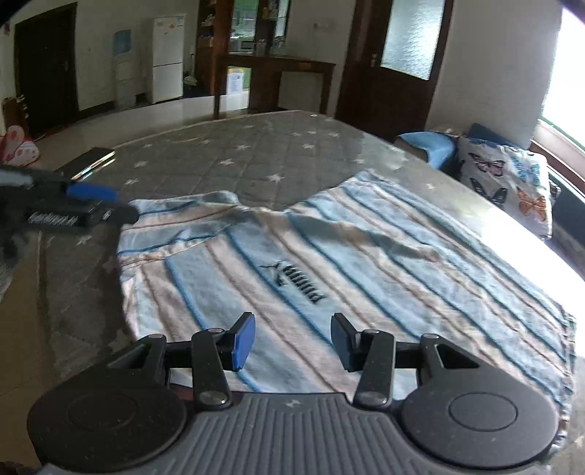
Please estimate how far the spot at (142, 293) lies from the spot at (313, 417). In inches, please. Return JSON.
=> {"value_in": 7.7}
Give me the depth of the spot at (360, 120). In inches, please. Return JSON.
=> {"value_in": 87.3}
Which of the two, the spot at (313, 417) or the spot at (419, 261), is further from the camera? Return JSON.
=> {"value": "spot at (419, 261)"}
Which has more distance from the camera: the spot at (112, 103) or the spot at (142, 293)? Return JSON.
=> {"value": "spot at (112, 103)"}
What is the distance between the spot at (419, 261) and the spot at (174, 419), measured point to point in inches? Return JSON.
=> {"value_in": 11.4}
